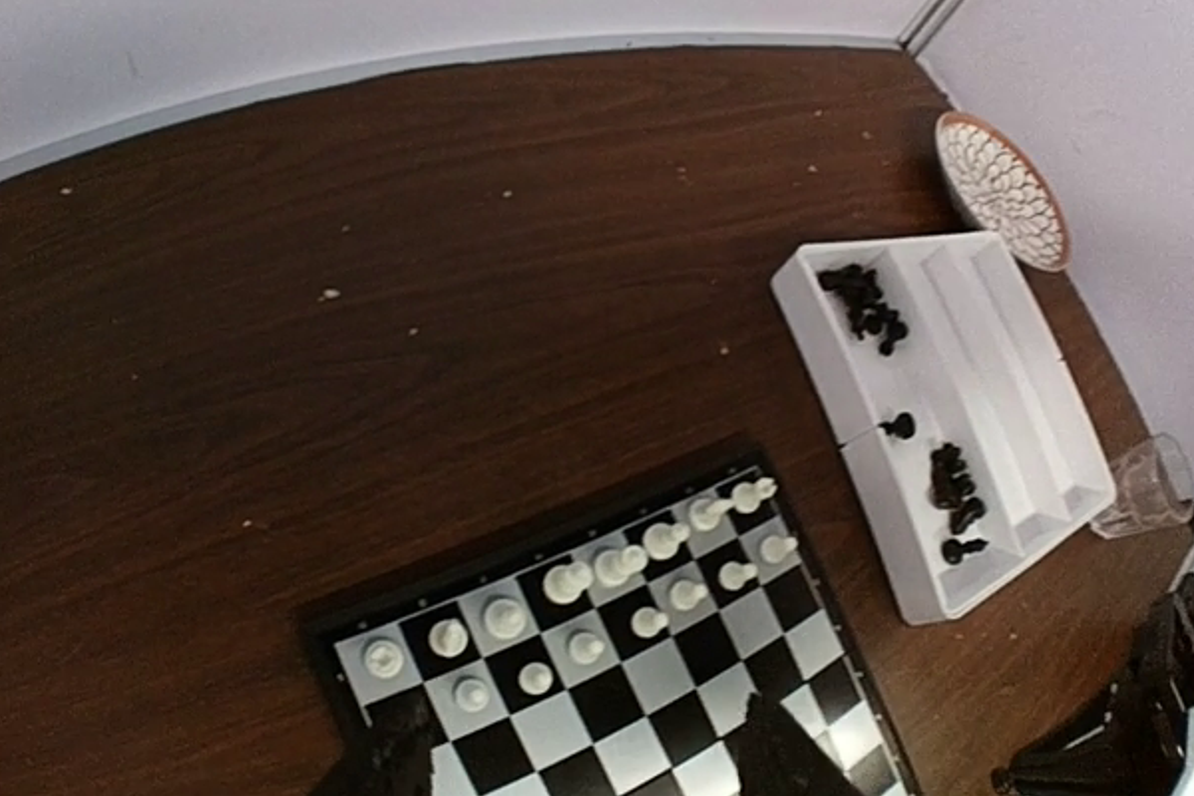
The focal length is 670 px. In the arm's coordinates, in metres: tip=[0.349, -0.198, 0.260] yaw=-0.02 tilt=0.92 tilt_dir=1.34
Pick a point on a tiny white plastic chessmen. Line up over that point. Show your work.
Tiny white plastic chessmen: pixel (450, 635)
Where the gripper would land: (455, 701)
Error right in the image: about -0.005 m
Error up in the image: about 0.032 m
Image right, in the arm's axes = (cos(yaw), sin(yaw)) = (cos(-0.02), sin(-0.02)) = (1.000, -0.020)
Image up, in the arm's axes = (-sin(yaw), cos(yaw)) = (0.020, 1.000)
Move = error right * image right + error up * image up = -0.005 * (1.000, -0.020) + 0.032 * (0.020, 1.000) = (-0.004, 0.032) m
New position = tip + move = (0.349, -0.198) + (-0.004, 0.032) = (0.345, -0.166) m
Length of the move = sqrt((-0.004)^2 + 0.032^2) = 0.032 m
Lined up before moving (within 0.02 m)? 0.032 >= 0.02, so no
